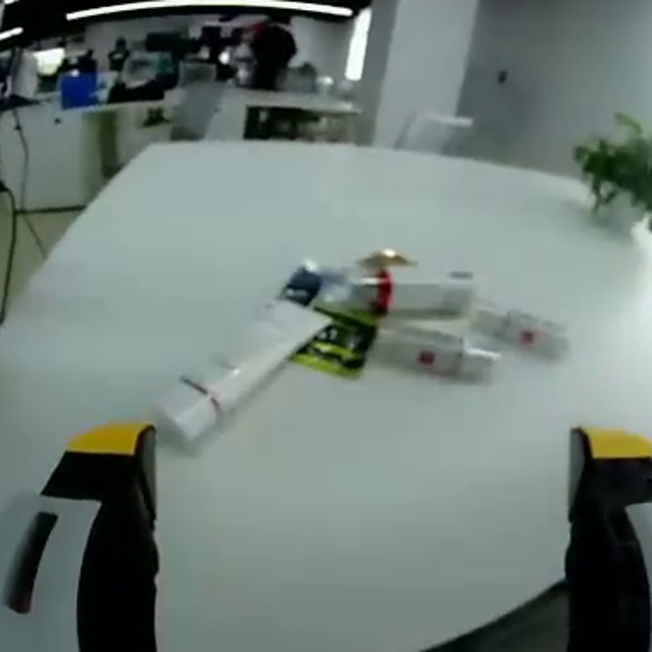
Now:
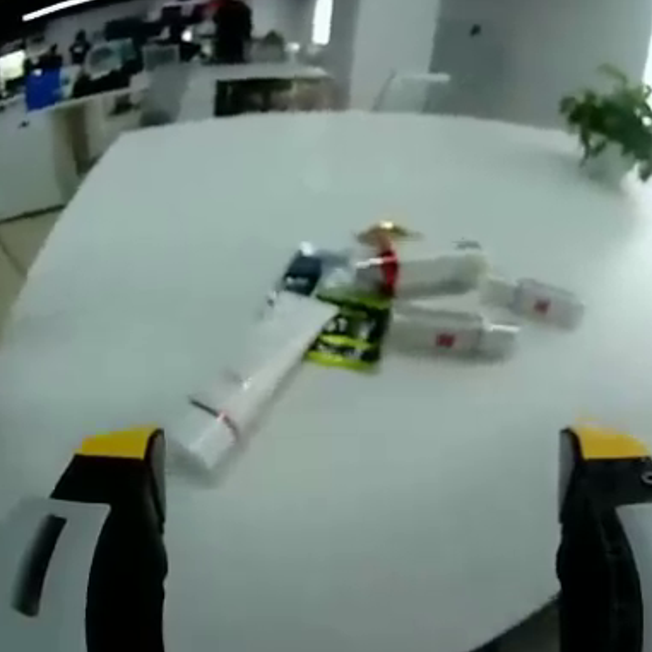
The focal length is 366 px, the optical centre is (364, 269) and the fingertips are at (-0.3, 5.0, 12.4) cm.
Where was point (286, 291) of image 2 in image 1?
[285, 300]
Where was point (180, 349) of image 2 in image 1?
[180, 338]
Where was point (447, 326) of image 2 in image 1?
[429, 345]
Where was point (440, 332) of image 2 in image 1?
[422, 350]
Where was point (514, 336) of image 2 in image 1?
[494, 361]
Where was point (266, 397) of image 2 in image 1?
[251, 388]
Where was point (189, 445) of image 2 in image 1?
[174, 417]
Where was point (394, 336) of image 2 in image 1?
[379, 349]
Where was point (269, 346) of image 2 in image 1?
[261, 344]
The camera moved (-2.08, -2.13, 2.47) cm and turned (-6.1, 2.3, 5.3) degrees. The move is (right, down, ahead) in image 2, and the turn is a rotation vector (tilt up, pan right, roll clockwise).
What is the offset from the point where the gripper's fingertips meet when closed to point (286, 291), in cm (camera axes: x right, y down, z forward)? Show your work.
In image 1: (285, 300)
Lens distortion: small
Without the rotation = (285, 300) rotated by (6.1, -2.3, -5.3) degrees = (271, 269)
Disparity in y = 269 − 291 = -22 px
Pixels from centre = 269 − 269 = 0 px
Depth = (focal length × move down − pixels from centre × move ahead) / disparity = (366 × (-2.13) − 0 × 2.47) / (-22) = (-779.58 − 0) / (-22) = -779.58 / (-22) = 35.4 cm
Right of the camera = (x − centre x) × depth / focal length = (286 − 364) × 35.4 / 366 = -7.5 cm
Down from the camera = (y − centre y) × depth / focal length = (291 − 269) × 35.4 / 366 = 2.1 cm
Offset = (right, down, depth) − fingertips = (-7.5, 2.1, 35.4) − (-0.3, 5.0, 12.4) = (-7.2, -2.9, 23.0) cm
Between the fingers? no
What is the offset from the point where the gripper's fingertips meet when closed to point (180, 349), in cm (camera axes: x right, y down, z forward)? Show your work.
In image 1: (180, 338)
Lens distortion: noticeable, but triangulation still works here
Without the rotation = (180, 338) rotated by (6.1, -2.3, -5.3) degrees = (170, 317)
Disparity in y = 317 − 349 = -32 px
Pixels from centre = 317 − 269 = 48 px
Depth = (focal length × move down − pixels from centre × move ahead) / disparity = (366 × (-2.13) − 48 × 2.47) / (-32) = (-779.58 − 118.56) / (-32) = -898.14 / (-32) = 28.1 cm
Right of the camera ≈ -15.9 cm
Down from the camera ≈ 6.9 cm
Offset = (right, down, depth) − fingertips = (-15.9, 6.9, 28.1) − (-0.3, 5.0, 12.4) = (-15.6, 1.9, 15.7) cm
Between the fingers? no
